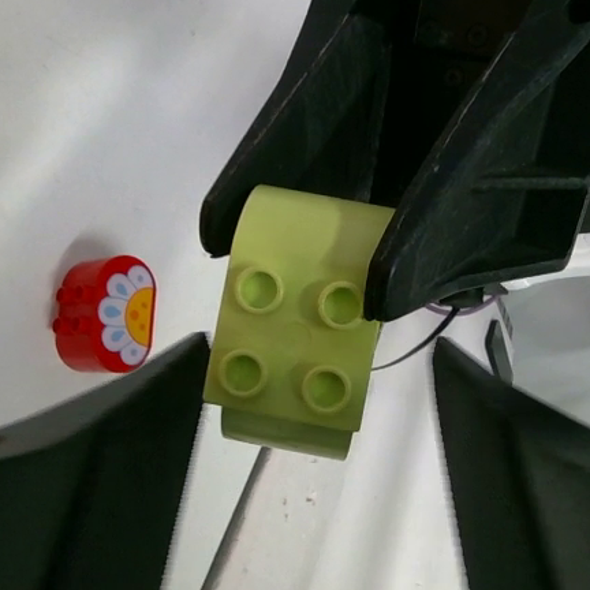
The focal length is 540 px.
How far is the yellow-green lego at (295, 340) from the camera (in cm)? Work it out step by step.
True size ≈ 5.4 cm
Edges: (275, 447), (323, 195)
Apparent size = √((323 - 275)² + (447 - 195)²) = 257 px
Depth = focal length · true size / apparent size = 540 · 5.4 / 257 = 11.3 cm
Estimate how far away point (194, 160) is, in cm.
38.0
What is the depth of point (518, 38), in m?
0.113
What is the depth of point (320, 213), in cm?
10.8
